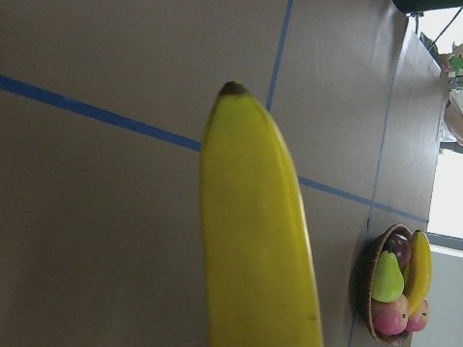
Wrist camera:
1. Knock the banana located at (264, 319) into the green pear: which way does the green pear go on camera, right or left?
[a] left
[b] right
b
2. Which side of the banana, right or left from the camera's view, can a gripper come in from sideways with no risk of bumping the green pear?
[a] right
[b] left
b
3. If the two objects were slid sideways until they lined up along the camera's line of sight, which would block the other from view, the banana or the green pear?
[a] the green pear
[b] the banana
b
